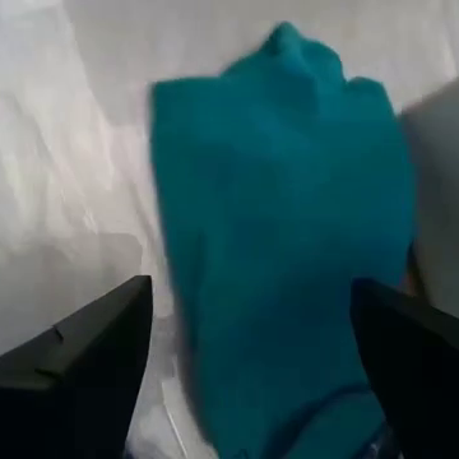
lateral correction for the teal cloth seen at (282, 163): right
gripper approach distance the teal cloth: 1.6 inches
Cam view up-or-down from the tool axis for the teal cloth: up
